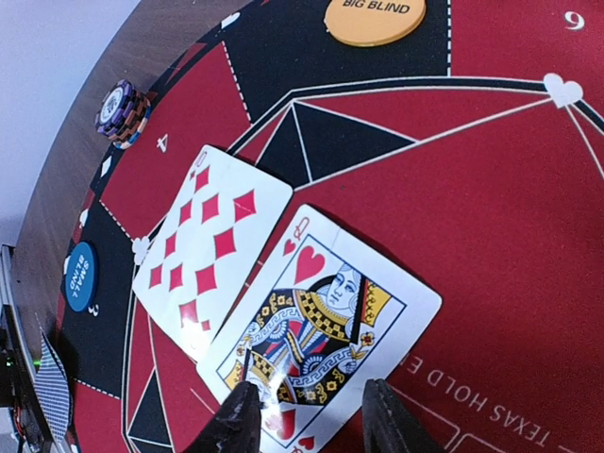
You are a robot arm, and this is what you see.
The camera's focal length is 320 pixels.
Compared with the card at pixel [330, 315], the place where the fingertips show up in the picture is lower.
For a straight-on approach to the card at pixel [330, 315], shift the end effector 0.7 cm to the right and 1.7 cm up.
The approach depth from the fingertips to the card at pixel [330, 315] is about 2.1 cm.
